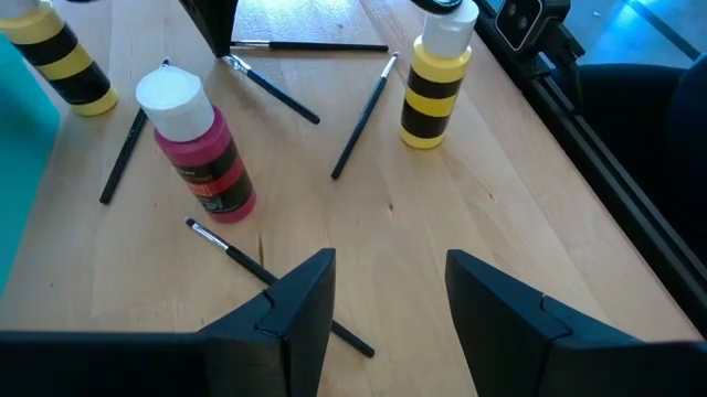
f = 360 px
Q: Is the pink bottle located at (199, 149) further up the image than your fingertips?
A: yes
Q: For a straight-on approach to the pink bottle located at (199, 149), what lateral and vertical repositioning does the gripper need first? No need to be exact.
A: left: 8 cm, up: 2 cm
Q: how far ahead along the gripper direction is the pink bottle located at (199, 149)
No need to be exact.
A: roughly 7 cm
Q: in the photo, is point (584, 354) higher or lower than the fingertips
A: lower
